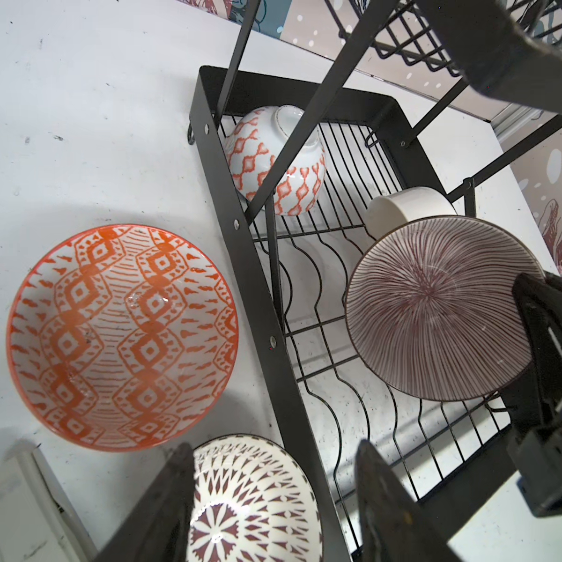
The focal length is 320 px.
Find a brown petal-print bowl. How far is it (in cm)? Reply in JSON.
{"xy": [436, 330], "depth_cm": 23.3}
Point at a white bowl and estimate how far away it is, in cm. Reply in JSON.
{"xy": [255, 143], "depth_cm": 29.5}
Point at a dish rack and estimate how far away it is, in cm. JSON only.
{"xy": [442, 443], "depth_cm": 32.9}
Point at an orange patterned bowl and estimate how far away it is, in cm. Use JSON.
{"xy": [123, 324], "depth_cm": 21.4}
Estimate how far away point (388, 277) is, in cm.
22.6
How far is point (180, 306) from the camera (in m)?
0.228
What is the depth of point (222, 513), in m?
0.222
